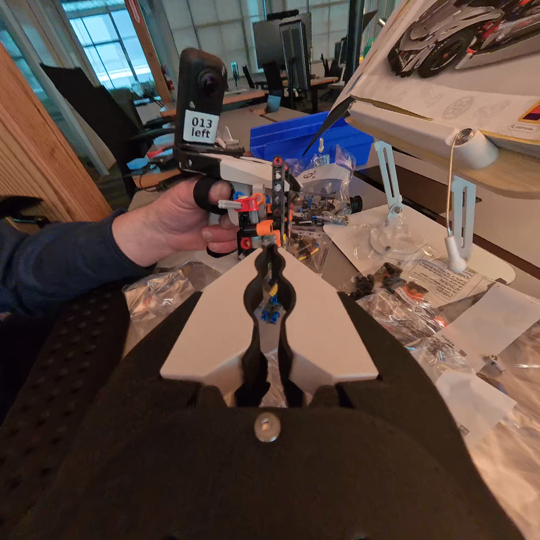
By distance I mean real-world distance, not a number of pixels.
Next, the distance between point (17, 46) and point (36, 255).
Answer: about 189.8 in
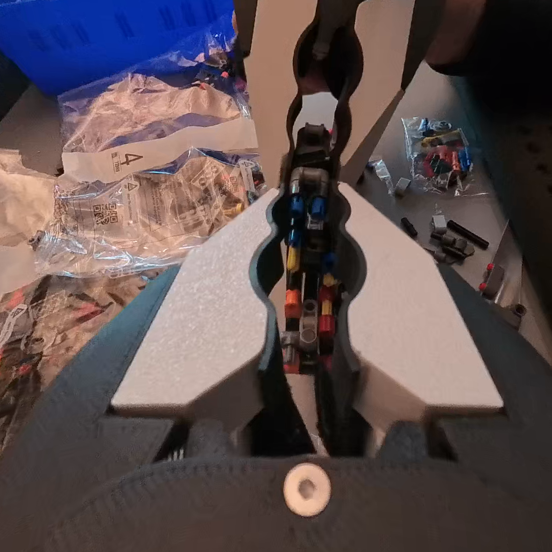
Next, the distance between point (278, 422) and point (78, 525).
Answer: about 6.8 in
